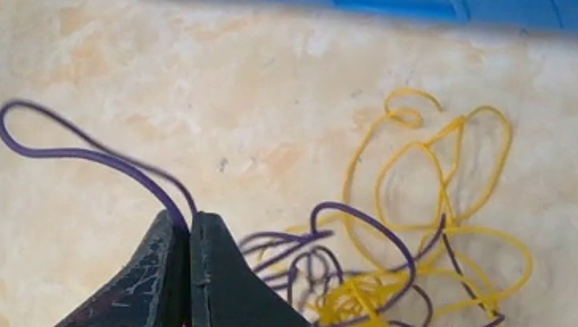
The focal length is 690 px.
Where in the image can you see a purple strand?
[86,156]

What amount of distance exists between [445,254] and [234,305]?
0.233 m

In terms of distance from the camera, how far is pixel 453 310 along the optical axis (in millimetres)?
304

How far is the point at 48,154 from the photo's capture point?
462 millimetres

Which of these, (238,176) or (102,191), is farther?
(102,191)

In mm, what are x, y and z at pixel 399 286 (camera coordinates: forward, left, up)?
(317, -48, -54)

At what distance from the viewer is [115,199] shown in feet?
1.374

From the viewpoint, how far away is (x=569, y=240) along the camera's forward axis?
0.957ft

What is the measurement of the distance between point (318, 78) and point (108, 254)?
163mm

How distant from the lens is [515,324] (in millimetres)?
290

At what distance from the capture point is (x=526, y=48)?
327 mm

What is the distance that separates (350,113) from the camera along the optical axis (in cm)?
36.0

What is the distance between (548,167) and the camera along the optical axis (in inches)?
11.97

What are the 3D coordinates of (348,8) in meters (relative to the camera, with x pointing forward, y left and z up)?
(0.350, -0.029, 0.079)

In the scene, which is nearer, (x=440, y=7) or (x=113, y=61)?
(x=440, y=7)

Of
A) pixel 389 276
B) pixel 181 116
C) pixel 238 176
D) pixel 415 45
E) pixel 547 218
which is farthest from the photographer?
pixel 181 116

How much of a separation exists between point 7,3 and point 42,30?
68 millimetres

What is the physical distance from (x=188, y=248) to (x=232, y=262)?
0.042 ft
